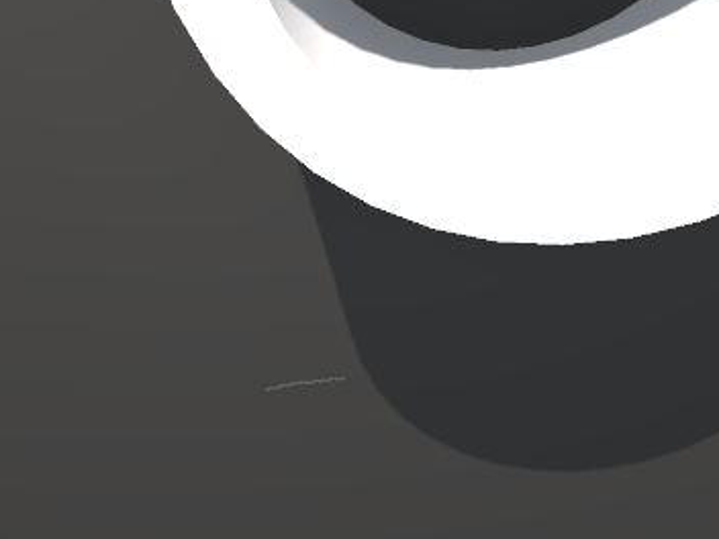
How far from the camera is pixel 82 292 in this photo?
0.16 m

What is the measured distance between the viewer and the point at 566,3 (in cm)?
12.8

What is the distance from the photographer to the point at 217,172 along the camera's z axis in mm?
144

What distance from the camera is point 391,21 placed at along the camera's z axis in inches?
5.08

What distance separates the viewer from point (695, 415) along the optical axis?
182 millimetres

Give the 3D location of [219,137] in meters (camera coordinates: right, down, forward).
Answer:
(-0.026, -0.025, 0.140)

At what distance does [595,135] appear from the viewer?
0.10m

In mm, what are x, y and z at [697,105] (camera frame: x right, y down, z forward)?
(43, -21, 98)

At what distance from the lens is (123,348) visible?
6.59 inches

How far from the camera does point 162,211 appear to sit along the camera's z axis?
149 mm

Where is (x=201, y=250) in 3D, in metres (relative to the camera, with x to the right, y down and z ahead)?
(-0.032, -0.004, 0.154)

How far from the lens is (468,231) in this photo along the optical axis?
9.7 cm
